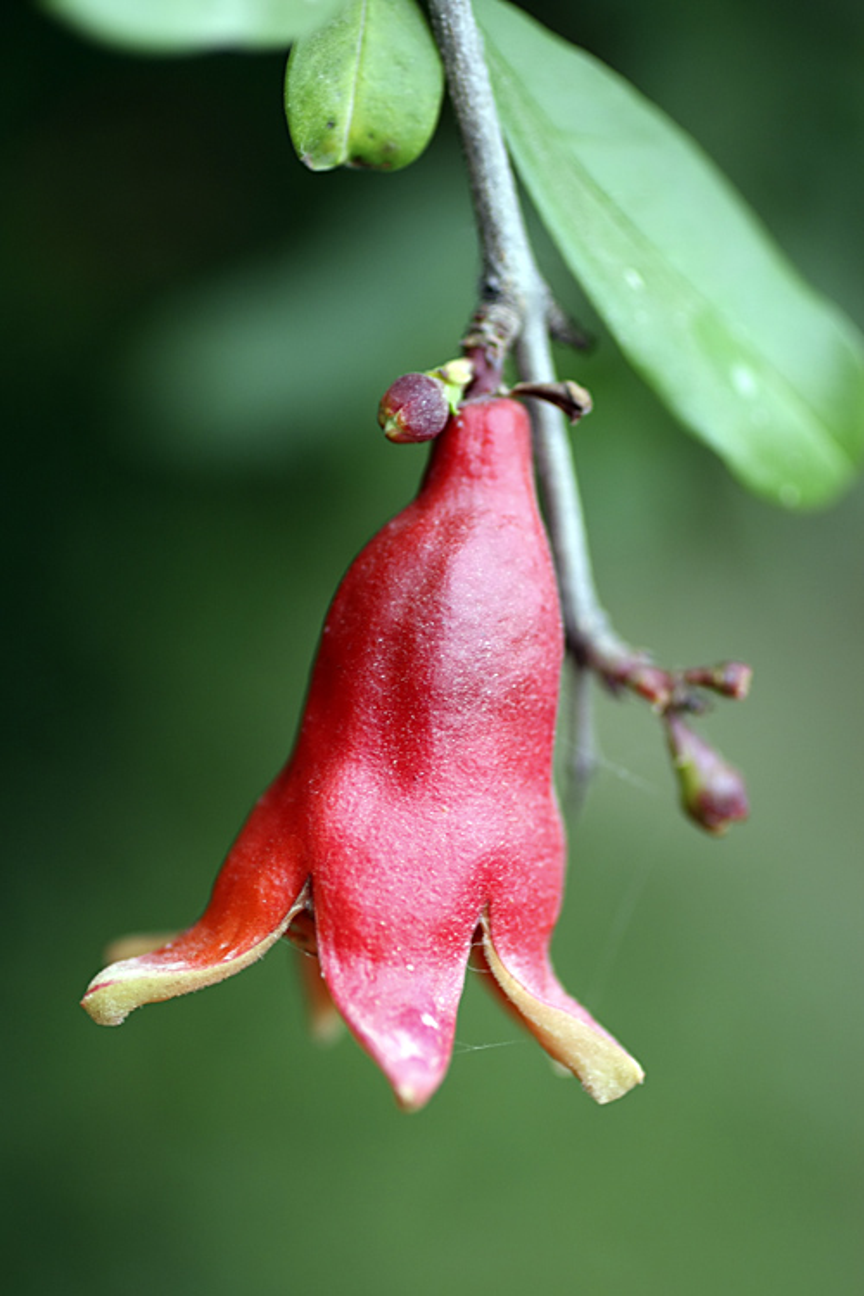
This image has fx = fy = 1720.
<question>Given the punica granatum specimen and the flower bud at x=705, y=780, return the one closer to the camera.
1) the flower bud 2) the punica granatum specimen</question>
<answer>2</answer>
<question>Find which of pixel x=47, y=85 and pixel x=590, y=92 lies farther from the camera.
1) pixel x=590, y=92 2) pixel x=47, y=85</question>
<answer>2</answer>
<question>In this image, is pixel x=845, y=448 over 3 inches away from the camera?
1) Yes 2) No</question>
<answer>1</answer>
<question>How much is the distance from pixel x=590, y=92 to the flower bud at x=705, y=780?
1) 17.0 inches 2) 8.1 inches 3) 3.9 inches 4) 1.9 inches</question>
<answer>4</answer>
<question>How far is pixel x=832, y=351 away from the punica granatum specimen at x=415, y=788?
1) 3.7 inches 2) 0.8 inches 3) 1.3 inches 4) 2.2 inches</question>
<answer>4</answer>
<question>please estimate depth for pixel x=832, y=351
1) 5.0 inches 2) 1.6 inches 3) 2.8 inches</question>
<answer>1</answer>
